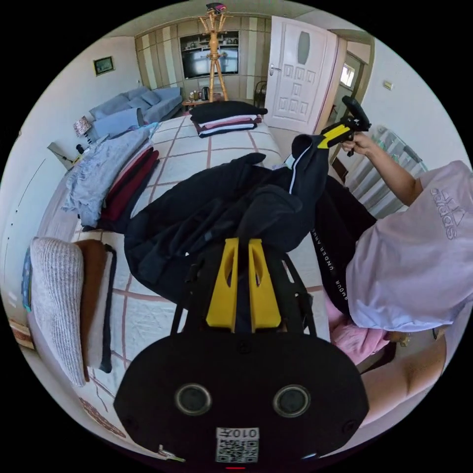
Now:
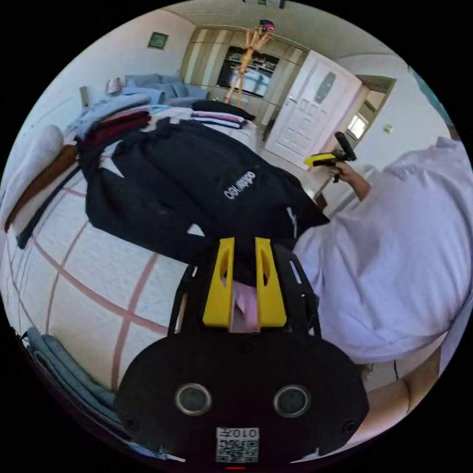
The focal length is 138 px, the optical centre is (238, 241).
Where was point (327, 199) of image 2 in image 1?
[345, 165]
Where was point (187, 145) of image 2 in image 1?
[231, 187]
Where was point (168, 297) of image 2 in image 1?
hidden
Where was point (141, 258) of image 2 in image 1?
hidden
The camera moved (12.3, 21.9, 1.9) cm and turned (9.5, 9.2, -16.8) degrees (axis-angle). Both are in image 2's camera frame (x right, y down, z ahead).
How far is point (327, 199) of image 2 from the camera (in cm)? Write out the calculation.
Match in image 1: (345, 165)
Lens distortion: too large to triangulate
Depth by eye ~ 145.3 cm
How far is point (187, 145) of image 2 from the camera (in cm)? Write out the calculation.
Match in image 1: (231, 187)
Lens distortion: too large to triangulate
Depth by eye ~ 38.0 cm
